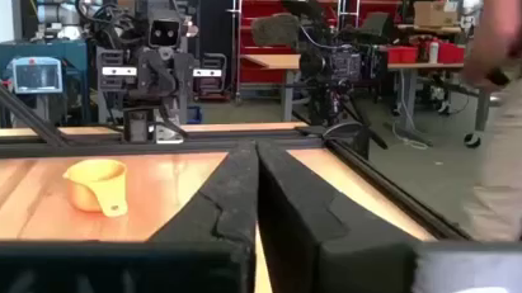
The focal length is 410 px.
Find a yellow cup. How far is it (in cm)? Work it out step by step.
Pixel: (92, 187)
Opposite edges: (69, 187), (125, 187)
Size in pixels = 125 − 69 = 56 px
Real size ≈ 7.7 cm
Depth = focal length × real size ÷ size in pixels = 410 × 7.7 ÷ 56 = 56.4 cm
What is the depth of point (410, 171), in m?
2.547
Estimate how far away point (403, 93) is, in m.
3.417
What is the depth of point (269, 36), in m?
1.491
